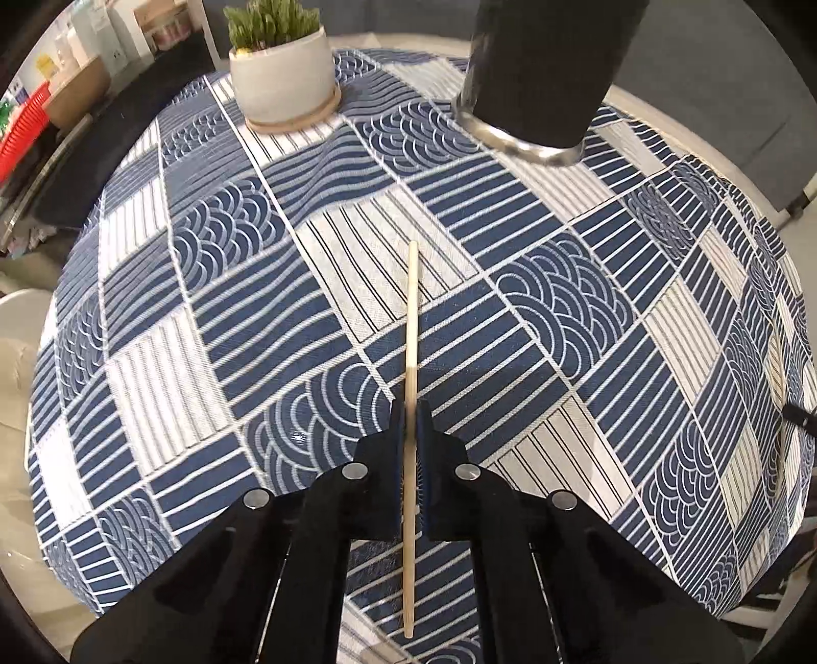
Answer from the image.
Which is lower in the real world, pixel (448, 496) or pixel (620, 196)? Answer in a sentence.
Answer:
Pixel (620, 196) is lower.
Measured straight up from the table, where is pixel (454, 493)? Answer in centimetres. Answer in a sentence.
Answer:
Its height is 5.6 cm.
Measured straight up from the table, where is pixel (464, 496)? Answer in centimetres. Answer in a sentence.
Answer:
Its height is 5.7 cm.
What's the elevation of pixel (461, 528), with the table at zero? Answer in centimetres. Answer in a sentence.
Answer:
It's 6.3 cm up.
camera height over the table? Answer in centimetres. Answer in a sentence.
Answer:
The camera is at 13.7 cm.
